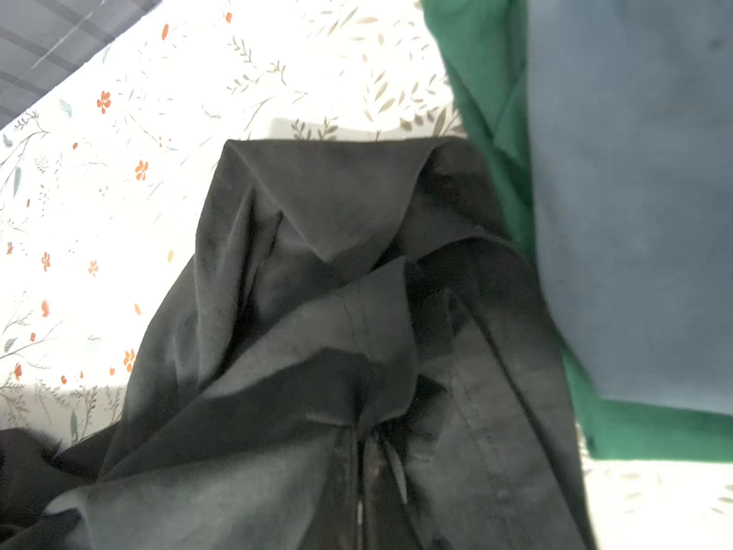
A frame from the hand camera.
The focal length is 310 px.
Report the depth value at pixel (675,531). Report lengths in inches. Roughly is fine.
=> 4 inches
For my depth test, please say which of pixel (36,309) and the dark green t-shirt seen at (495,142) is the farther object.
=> Pixel (36,309)
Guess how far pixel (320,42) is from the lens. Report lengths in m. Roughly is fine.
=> 0.17 meters
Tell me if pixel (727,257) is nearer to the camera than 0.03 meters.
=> No
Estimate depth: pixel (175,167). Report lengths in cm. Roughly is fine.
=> 21 centimeters
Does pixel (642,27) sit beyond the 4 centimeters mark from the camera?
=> Yes
